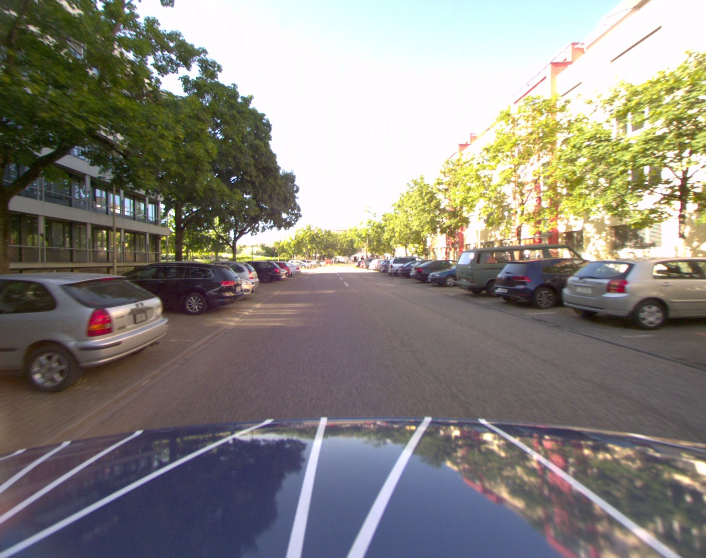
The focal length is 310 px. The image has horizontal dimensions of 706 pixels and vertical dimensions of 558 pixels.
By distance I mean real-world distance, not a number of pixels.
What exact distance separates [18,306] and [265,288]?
1367 centimetres

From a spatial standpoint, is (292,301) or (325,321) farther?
(292,301)

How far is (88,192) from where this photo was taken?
20519mm

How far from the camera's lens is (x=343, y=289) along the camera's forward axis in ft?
54.3

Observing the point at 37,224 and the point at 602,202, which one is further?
the point at 37,224

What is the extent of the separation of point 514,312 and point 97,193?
34149 millimetres

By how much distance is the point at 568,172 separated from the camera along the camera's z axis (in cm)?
1417

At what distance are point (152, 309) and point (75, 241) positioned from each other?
23.9 meters

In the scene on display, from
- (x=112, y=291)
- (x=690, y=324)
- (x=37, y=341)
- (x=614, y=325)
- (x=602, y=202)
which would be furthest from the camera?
(x=602, y=202)

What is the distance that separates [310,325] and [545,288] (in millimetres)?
6708

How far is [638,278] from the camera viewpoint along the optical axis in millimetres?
6857

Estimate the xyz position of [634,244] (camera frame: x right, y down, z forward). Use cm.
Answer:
(1609, -208, 1949)

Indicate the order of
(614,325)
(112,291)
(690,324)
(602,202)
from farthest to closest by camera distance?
(602,202) > (614,325) > (690,324) > (112,291)

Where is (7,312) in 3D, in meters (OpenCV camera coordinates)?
(-4.51, 0.45, 3.59)

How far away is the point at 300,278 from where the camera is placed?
88.9ft

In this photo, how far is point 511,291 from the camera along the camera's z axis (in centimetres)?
973

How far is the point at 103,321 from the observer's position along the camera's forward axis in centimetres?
351

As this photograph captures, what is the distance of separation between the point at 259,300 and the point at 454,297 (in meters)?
8.22

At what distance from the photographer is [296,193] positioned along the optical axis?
27.2 metres

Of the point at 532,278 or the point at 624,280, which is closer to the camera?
the point at 624,280

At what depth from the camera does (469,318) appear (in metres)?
8.98

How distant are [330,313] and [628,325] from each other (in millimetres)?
6803

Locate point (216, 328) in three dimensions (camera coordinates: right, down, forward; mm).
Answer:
(-3486, 1242, 7485)
